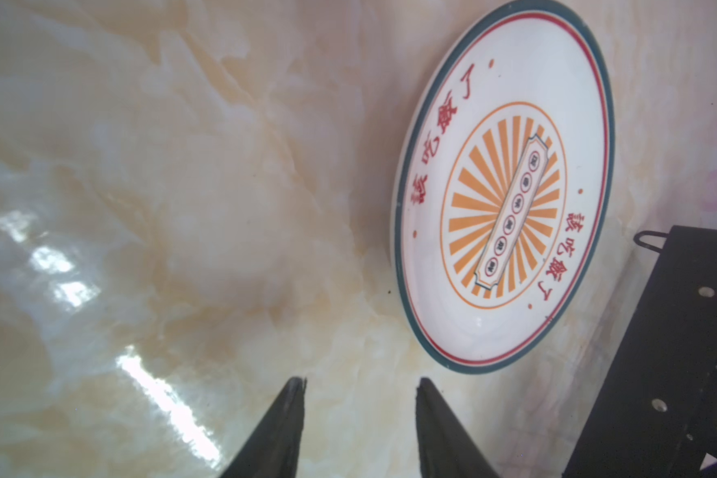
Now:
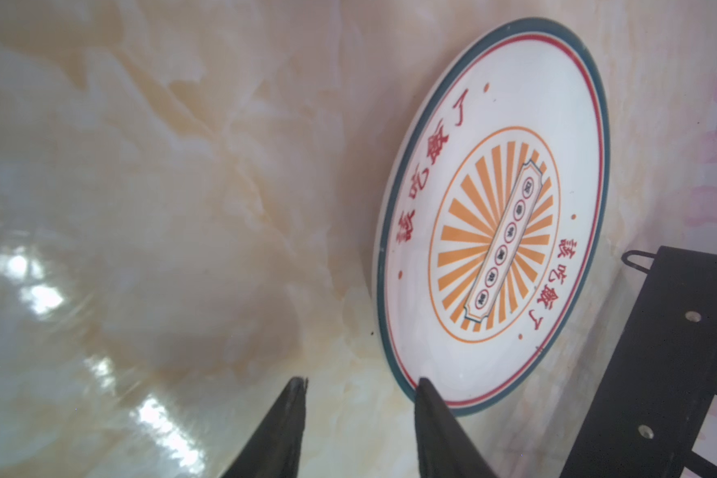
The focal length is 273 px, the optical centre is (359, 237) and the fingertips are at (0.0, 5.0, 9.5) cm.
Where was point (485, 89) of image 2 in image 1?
[490, 64]
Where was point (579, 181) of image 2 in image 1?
[585, 156]
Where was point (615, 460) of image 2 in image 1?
[629, 434]
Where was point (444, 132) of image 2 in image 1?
[453, 104]
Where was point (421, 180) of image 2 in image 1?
[432, 147]
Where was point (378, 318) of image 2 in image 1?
[396, 275]
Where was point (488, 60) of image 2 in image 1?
[492, 36]
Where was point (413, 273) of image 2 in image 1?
[426, 236]
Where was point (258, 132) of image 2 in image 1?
[291, 102]
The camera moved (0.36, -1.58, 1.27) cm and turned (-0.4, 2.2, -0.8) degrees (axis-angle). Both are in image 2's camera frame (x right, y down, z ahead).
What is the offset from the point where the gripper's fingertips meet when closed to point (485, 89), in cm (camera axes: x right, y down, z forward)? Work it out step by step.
In image 1: (490, 64)
Lens distortion: small, but non-square pixels can throw off triangulation
Estimated depth ≈ 11.5 cm
Right of the camera ≈ 5.3 cm
Down from the camera ≈ -5.9 cm
From the fingertips = (right, down, depth) - fingertips = (5.3, -5.9, 11.5) - (0.0, 5.0, 9.5) = (5.3, -10.9, 2.0) cm
Would closing now pinch that exact spot? no
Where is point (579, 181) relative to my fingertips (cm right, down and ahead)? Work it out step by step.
In image 1: (585, 156)
Lens distortion: small, but non-square pixels can throw off triangulation
Estimated depth ≈ 17.1 cm
Right of the camera ≈ 13.9 cm
Down from the camera ≈ -3.3 cm
From the fingertips = (right, down, depth) - fingertips = (13.9, -3.3, 17.1) - (0.0, 5.0, 9.5) = (13.9, -8.3, 7.6) cm
Would closing now pinch that exact spot? no
